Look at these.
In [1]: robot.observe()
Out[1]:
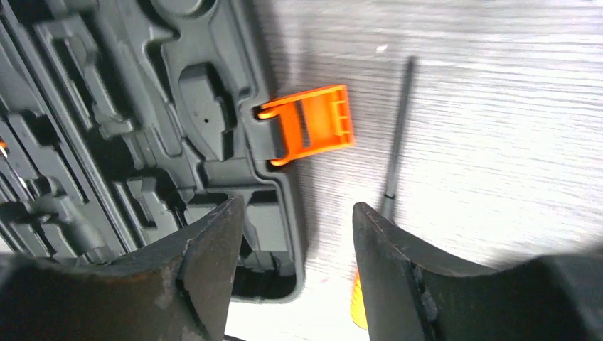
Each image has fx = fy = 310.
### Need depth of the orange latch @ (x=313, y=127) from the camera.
0.182 m.

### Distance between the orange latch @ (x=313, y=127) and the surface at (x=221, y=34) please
0.070 m.

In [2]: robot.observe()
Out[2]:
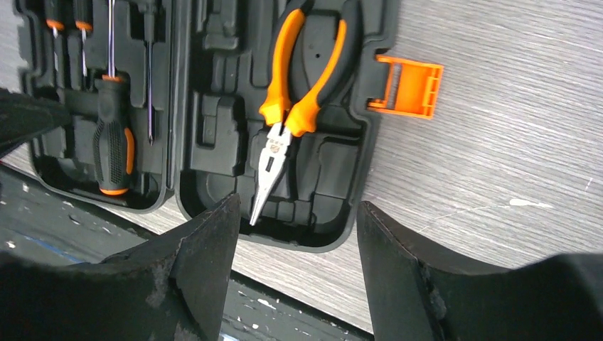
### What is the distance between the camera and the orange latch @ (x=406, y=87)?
0.213 m.

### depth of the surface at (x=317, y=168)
0.230 m.

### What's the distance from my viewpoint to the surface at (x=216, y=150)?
0.236 m.

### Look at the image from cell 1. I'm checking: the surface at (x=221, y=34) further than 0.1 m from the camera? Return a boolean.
True

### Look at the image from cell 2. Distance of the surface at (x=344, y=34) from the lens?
0.194 m.

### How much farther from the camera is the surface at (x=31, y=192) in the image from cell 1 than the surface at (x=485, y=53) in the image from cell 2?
0.063 m.

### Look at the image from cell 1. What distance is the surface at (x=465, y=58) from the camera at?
0.158 m.

